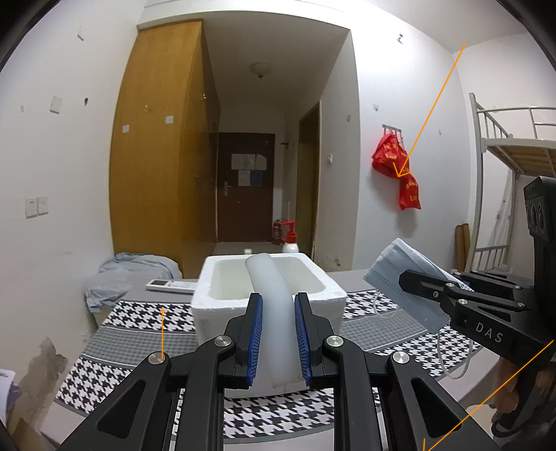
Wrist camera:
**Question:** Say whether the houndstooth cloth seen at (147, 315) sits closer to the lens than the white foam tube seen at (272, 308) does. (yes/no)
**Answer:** no

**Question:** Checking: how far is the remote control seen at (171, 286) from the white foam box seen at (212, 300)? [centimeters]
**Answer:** 41.4

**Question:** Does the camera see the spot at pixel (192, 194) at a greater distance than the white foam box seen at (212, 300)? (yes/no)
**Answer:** yes

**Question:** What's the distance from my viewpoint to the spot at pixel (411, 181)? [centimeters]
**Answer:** 148.4

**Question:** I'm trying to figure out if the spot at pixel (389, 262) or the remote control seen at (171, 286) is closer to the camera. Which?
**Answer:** spot at pixel (389, 262)

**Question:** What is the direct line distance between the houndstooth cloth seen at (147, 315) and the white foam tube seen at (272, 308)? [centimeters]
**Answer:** 45.2

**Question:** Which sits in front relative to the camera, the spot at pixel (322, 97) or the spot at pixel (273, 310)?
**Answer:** spot at pixel (273, 310)

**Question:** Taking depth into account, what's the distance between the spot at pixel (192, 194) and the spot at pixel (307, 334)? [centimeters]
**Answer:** 199.7

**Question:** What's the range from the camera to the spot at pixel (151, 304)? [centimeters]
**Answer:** 46.5

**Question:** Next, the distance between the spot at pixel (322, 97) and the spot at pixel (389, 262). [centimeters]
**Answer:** 244.2

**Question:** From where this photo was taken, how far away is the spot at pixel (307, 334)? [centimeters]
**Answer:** 8.2

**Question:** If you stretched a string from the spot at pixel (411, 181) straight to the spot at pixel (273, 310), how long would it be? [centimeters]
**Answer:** 177.8

